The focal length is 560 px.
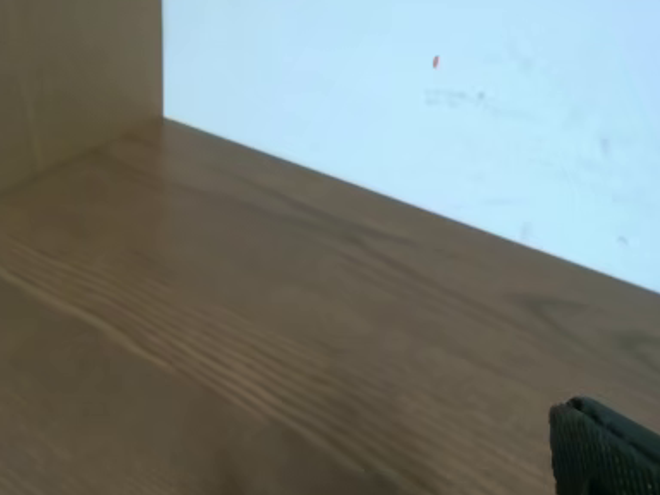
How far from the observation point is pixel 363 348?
1.543 ft

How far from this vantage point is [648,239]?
0.580 m

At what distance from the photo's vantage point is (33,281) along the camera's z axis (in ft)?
1.536

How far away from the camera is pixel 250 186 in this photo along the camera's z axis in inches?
25.67

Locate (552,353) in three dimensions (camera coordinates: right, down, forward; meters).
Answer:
(0.192, 0.091, 0.502)

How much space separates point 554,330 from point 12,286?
1.581 ft

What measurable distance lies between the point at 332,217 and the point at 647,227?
0.315 meters

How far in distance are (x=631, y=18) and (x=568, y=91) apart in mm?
79

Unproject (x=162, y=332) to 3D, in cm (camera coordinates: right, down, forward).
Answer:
(-13.6, 6.9, 44.5)

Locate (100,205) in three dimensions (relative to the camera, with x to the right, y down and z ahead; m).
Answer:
(-0.245, -0.045, 0.575)

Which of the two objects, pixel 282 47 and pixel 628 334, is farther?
pixel 282 47

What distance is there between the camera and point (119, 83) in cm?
67.0

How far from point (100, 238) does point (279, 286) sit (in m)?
0.184

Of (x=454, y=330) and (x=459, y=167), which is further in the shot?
(x=459, y=167)

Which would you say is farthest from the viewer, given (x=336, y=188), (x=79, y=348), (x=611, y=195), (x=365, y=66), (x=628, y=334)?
(x=336, y=188)

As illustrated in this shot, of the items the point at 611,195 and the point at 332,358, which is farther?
the point at 611,195

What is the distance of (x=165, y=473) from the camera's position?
350 mm

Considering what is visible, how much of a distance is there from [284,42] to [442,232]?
28.7 centimetres

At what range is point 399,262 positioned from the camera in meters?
0.578

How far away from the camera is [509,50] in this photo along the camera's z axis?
552 millimetres

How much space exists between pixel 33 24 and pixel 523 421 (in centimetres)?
57.3

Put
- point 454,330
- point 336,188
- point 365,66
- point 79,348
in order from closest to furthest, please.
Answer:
point 79,348 → point 454,330 → point 365,66 → point 336,188

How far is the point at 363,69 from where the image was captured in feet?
2.042
